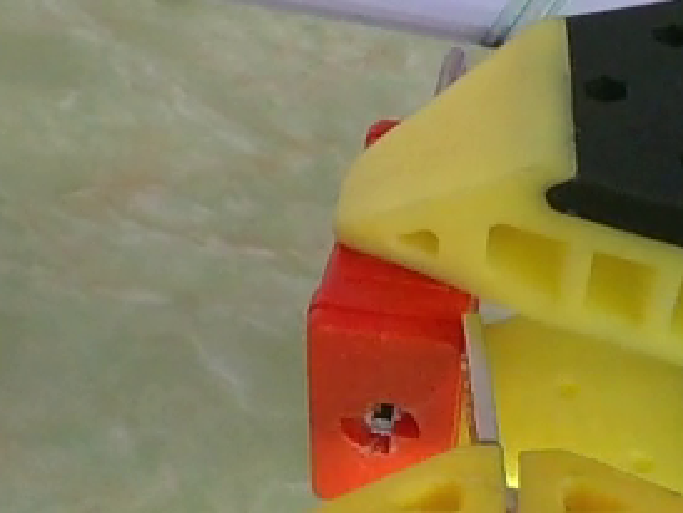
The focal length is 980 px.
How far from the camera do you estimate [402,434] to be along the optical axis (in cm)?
13.7

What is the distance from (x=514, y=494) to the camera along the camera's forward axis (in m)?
0.08

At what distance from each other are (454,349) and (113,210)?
352 mm

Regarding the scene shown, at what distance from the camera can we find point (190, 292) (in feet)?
1.45

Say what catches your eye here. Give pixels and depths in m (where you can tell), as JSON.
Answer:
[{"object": "keyhole", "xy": [375, 424], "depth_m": 0.137}, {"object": "key", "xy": [479, 397]}]

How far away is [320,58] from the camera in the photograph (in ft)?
2.12

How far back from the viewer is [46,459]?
358 mm

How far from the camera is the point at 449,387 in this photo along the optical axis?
130 millimetres

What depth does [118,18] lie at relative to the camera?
56.6 centimetres

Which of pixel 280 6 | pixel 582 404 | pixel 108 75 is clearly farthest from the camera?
pixel 280 6

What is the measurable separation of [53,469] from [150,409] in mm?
44

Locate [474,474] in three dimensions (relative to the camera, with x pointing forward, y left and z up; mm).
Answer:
(85, -12, -18)

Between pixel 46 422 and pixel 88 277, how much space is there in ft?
0.24

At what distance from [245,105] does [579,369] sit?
431 millimetres

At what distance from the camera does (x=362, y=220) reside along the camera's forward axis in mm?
130

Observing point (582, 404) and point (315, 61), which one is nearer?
point (582, 404)

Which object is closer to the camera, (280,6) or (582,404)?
(582,404)

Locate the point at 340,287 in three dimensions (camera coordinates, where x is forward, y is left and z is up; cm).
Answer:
(13.0, 0.0, -0.4)
